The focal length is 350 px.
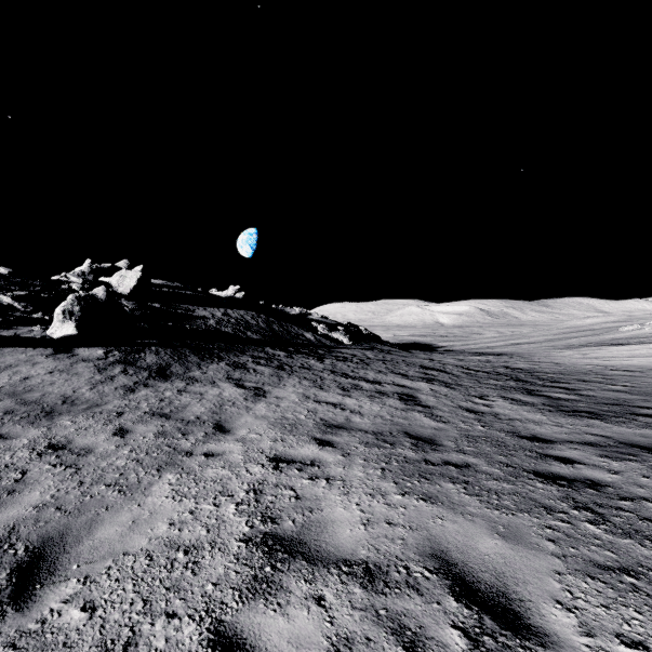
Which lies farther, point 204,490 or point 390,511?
point 204,490

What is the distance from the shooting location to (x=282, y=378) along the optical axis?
42.0 ft

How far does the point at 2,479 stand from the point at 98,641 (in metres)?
3.92

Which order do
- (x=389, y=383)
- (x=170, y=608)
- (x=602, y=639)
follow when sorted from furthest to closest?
(x=389, y=383), (x=170, y=608), (x=602, y=639)

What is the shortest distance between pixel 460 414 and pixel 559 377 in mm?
8557

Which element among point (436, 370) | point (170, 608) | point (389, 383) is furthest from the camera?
point (436, 370)

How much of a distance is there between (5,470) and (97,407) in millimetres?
3373

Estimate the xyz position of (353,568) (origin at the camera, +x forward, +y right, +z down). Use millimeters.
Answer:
(3214, 254, 2243)

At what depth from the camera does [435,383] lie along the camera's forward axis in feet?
42.9

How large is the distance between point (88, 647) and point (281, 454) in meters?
3.48

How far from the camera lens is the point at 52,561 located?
3.57m

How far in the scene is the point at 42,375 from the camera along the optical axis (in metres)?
10.4

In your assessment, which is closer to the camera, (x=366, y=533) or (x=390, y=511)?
(x=366, y=533)

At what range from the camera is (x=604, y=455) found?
5.92m

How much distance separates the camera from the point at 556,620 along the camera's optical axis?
2556 millimetres

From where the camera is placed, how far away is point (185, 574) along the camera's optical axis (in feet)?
10.7

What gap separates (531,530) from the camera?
3658mm

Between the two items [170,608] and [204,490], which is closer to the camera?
[170,608]

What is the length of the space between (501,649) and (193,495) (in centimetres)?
380

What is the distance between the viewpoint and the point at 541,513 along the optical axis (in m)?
4.03

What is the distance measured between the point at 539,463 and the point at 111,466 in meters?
6.93

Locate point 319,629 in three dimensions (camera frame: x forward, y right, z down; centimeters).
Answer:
(261, -4, 228)

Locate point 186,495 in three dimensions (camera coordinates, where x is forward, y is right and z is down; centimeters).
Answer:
(473, -187, 230)
